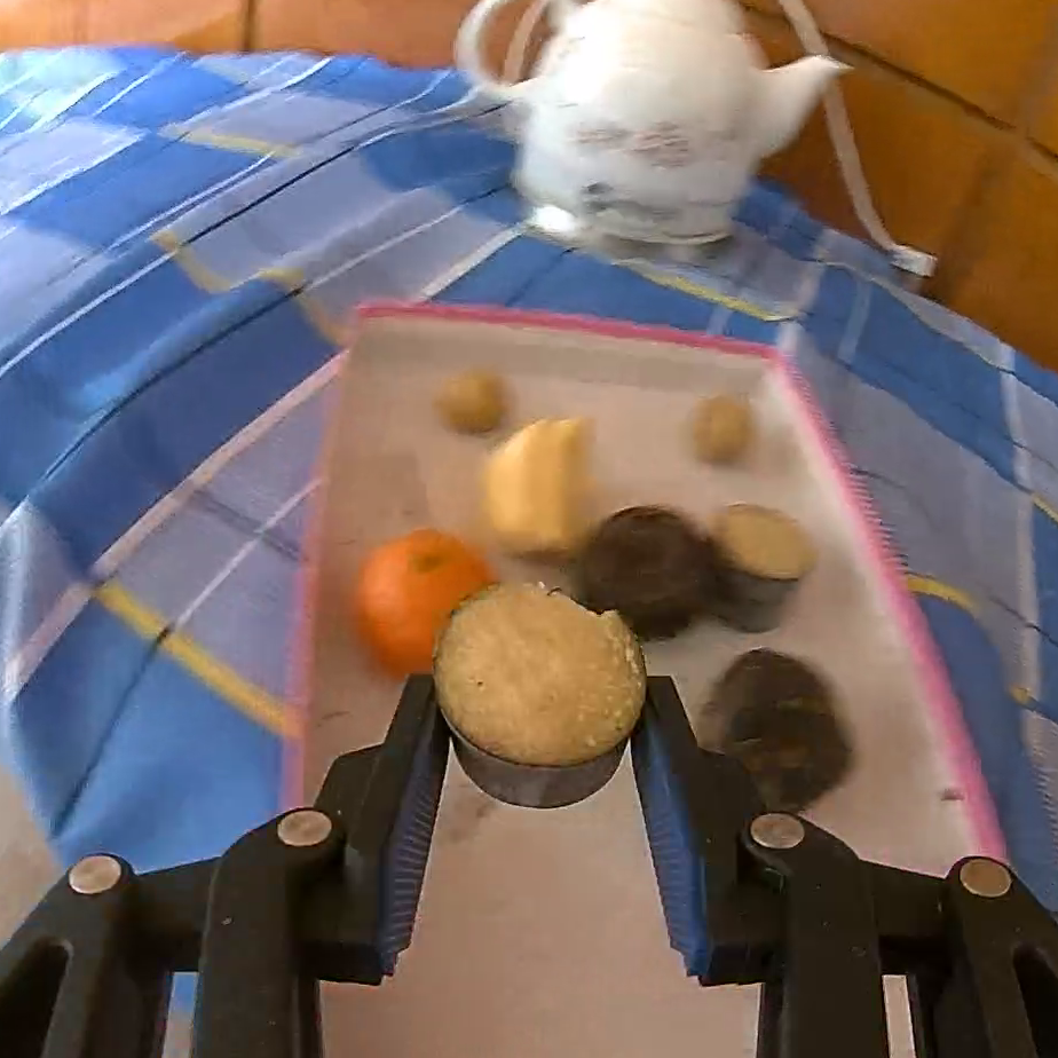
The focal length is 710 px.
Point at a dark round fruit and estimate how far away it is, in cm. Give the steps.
Position in the image: (646, 561)
Edges: (591, 536), (706, 603)
Size in pixels = sqrt((706 - 591)^2 + (603 - 536)^2) = 133 px
Actual size ≈ 4.0 cm
Distance from the camera = focal length * actual size / size in pixels = 710 * 4.0 / 133 = 21.4 cm
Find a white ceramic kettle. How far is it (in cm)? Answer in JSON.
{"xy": [653, 101], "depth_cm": 33.6}
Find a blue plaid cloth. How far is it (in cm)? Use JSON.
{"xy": [41, 333], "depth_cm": 24.7}
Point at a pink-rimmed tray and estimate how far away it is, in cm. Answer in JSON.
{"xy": [538, 1047], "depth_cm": 13.2}
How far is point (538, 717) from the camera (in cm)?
10.4
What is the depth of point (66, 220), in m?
0.343
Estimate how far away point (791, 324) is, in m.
0.352
